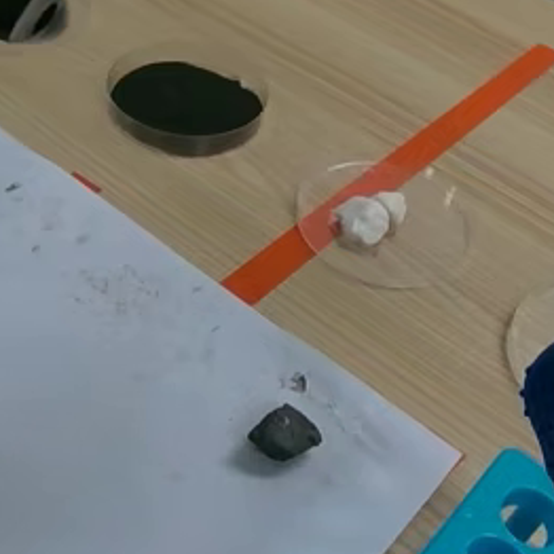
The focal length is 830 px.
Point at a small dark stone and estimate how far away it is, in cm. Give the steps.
Location: (286, 434)
Endpoints: (267, 455), (305, 417)
Size in pixels = sqrt((305 - 267)^2 + (455 - 417)^2) = 54 px
Physical size: about 2.1 cm
Distance from the camera = focal length * physical size / size in pixels = 830 * 2.1 / 54 = 32.3 cm
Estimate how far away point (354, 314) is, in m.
0.386
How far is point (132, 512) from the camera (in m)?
0.309
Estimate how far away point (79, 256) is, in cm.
38.5
